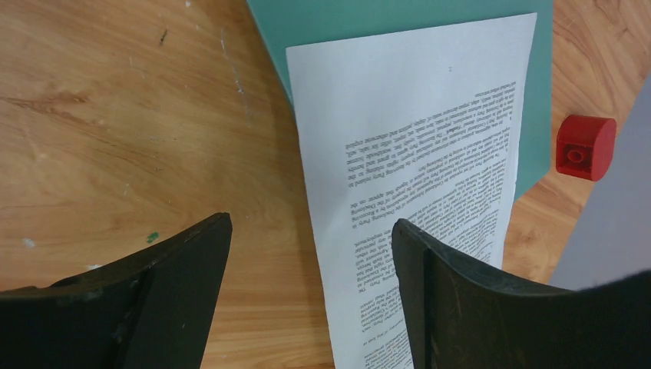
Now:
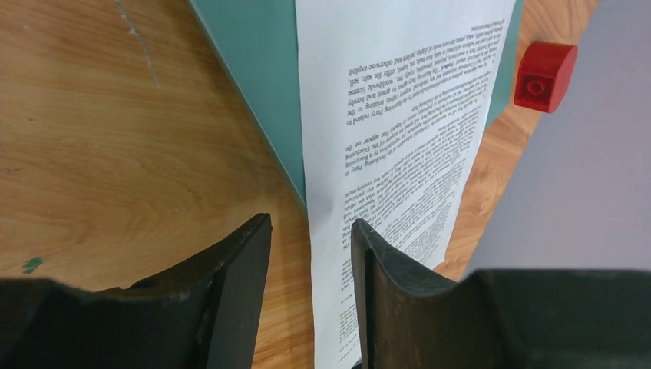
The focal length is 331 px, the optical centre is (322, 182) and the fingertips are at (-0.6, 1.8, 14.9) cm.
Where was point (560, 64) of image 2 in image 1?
[596, 134]
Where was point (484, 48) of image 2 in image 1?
[495, 108]
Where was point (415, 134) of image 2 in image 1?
[427, 191]
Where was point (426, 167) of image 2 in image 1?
[447, 220]
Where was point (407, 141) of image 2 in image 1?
[418, 197]
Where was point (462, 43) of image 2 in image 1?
[467, 108]
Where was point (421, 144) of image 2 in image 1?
[436, 198]
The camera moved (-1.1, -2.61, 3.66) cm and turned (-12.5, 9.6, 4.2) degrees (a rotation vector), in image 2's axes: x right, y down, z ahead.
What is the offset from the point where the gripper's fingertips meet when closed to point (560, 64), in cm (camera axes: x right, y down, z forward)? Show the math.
Match in image 1: (596, 134)
Lens distortion: small
Corrected for the turn = (596, 134) rotated by (12.5, -9.6, -4.2) degrees = (520, 49)
Shift in x = 520 − 560 = -40 px
Pixels from centre = 520 − 322 = 198 px
Depth = (focal length × move right − pixels from centre × move ahead) ÷ shift = (331 × (-1.1) − 198 × 3.66) ÷ (-40) = (-364.1 − 724.68) ÷ (-40) = -1088.78 ÷ (-40) = 27.2 cm
Right of the camera ≈ 19.9 cm
Down from the camera ≈ -9.9 cm
From the fingertips = (right, down, depth) − fingertips = (19.9, -9.9, 27.2) − (-0.6, 1.8, 14.9) = (20.5, -11.7, 12.3) cm
Is that point where the fingertips would close? no
